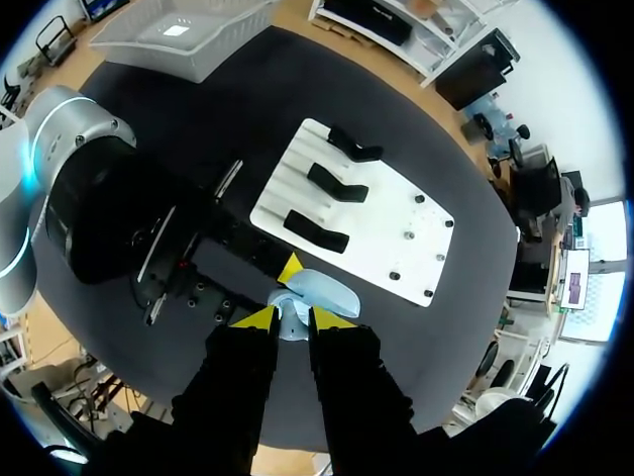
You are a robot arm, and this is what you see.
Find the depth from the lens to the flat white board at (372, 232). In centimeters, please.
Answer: 27.1 cm
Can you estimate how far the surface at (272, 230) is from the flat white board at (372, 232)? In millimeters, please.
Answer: 126 mm
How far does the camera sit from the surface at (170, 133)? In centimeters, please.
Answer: 20.3 cm
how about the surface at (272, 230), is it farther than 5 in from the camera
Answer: yes
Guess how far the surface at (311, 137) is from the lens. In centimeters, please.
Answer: 25.1 cm
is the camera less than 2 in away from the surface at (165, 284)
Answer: no
